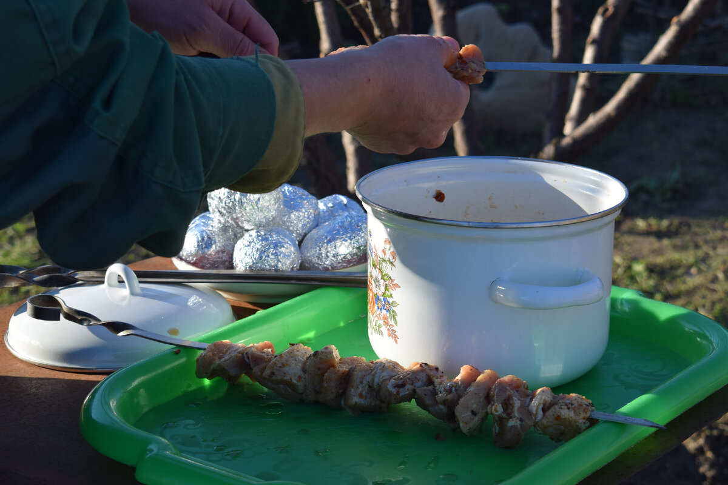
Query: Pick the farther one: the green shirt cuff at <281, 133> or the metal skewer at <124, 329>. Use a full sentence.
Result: Of the green shirt cuff at <281, 133> and the metal skewer at <124, 329>, the one farther from the camera is the metal skewer.
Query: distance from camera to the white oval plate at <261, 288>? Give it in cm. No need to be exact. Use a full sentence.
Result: The range from the camera to the white oval plate at <261, 288> is 110 cm.
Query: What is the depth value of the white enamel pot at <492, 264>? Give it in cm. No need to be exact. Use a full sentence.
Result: From the lens, the white enamel pot at <492, 264> is about 84 cm away.
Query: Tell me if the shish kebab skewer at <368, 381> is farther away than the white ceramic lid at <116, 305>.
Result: No
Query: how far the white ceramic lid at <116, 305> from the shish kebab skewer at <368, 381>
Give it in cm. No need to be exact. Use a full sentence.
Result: In the real scene, the white ceramic lid at <116, 305> and the shish kebab skewer at <368, 381> are separated by 27 cm, point to point.
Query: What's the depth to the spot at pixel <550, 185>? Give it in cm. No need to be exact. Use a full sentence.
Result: Along the camera's viewing axis, the spot at pixel <550, 185> is 100 cm out.
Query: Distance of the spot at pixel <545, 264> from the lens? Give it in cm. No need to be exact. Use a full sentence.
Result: The estimated depth of the spot at pixel <545, 264> from the camera is 84 cm.
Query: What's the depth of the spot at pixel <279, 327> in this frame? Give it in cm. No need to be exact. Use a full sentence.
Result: In this image, the depth of the spot at pixel <279, 327> is roughly 101 cm.
